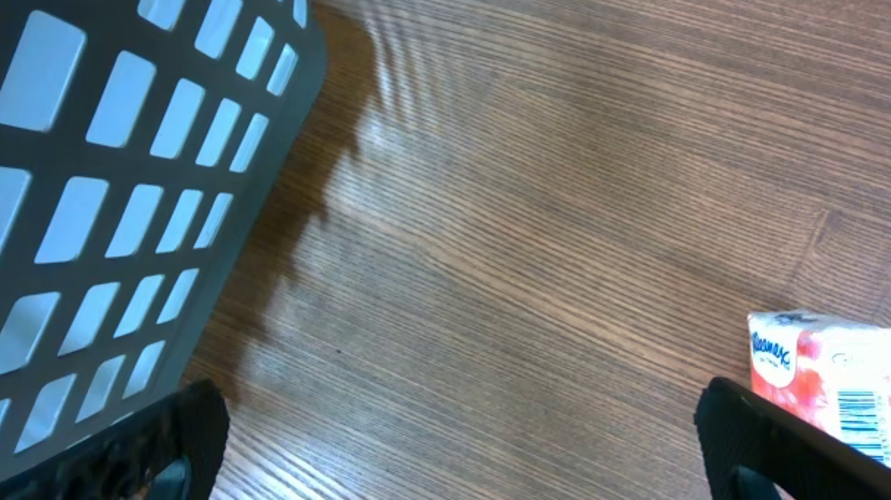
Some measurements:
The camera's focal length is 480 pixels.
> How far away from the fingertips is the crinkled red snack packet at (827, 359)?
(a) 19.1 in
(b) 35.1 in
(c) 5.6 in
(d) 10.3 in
(c) 5.6 in
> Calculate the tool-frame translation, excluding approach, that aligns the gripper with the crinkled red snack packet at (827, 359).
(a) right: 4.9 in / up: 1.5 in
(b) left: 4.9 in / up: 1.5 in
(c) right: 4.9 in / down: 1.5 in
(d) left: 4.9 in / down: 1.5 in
(c) right: 4.9 in / down: 1.5 in
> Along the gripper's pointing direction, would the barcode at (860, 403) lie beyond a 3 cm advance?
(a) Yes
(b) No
(a) Yes
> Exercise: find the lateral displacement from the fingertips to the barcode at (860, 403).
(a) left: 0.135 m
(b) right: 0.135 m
(b) right: 0.135 m
